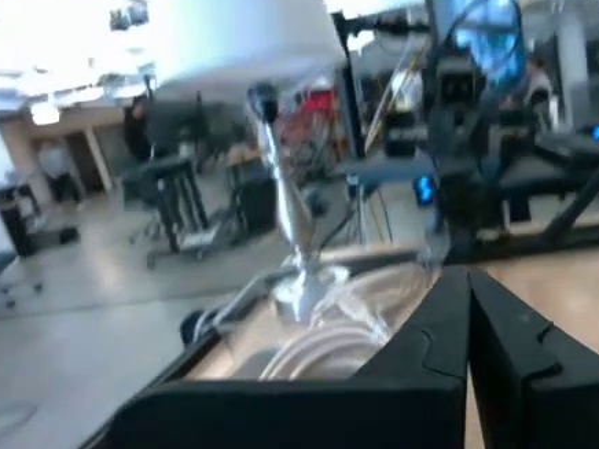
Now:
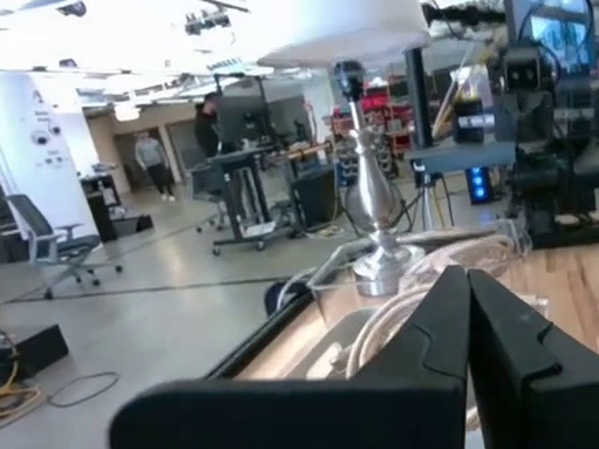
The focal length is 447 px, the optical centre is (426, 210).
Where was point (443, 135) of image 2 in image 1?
[374, 147]
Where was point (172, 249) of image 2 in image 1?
[101, 262]
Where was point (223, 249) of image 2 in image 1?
[158, 261]
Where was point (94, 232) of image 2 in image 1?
[7, 248]
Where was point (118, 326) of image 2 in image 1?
[38, 350]
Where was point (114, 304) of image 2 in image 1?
[31, 327]
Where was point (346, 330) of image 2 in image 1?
[253, 367]
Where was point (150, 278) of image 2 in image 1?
[74, 296]
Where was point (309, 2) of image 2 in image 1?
[212, 26]
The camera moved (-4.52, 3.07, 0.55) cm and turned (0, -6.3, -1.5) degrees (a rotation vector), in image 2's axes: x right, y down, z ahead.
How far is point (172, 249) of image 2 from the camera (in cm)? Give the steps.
Match in image 1: (101, 262)
Lens distortion: small
With the camera's turn undone = (101, 262) rotated by (0, 6.3, 1.5) degrees = (170, 251)
Shift in x = 170 - 172 = -2 px, too small to triangulate
Estimated depth ≈ 546.1 cm
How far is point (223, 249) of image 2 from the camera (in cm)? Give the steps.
Match in image 1: (158, 261)
Lens distortion: small
With the camera's turn undone = (158, 261) rotated by (0, 6.3, 1.5) degrees = (220, 252)
Shift in x = 220 - 223 = -3 px, too small to triangulate
Estimated depth ≈ 512.6 cm
